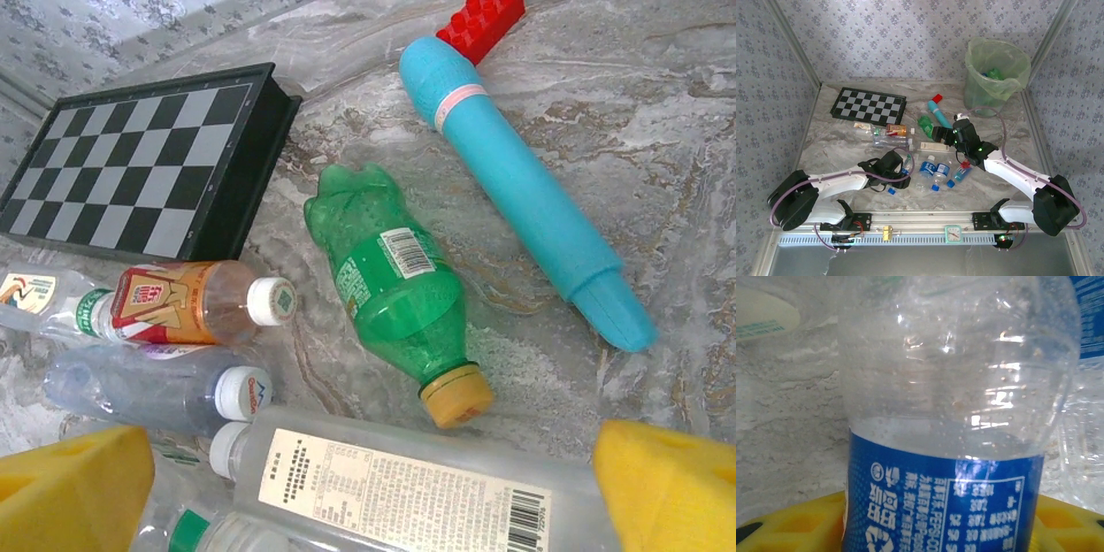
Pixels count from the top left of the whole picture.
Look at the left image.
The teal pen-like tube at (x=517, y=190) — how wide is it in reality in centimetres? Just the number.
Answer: 3.2
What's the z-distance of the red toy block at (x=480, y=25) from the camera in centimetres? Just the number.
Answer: 30.9
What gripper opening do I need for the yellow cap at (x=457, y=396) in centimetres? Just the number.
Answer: 2.9
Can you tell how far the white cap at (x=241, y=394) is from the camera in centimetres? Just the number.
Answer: 25.4
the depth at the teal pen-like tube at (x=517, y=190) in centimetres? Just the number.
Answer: 23.5
